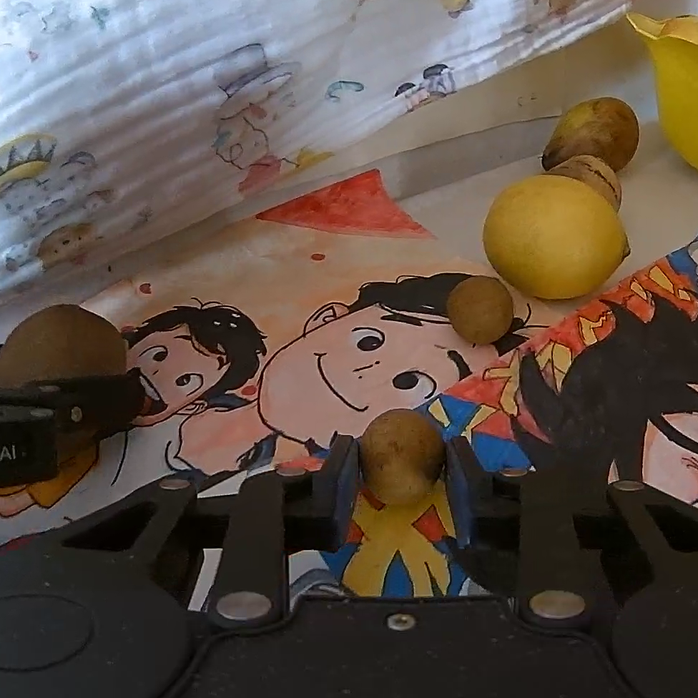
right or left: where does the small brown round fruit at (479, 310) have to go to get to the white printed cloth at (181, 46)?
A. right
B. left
B
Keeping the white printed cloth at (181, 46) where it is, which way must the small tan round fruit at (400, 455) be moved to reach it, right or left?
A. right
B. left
B
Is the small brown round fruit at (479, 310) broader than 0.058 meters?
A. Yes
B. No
B
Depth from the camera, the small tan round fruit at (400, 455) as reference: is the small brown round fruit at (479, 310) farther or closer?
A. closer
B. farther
B
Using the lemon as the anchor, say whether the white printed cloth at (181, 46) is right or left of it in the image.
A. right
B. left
B
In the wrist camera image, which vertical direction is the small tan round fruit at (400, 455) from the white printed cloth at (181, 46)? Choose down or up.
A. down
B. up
A
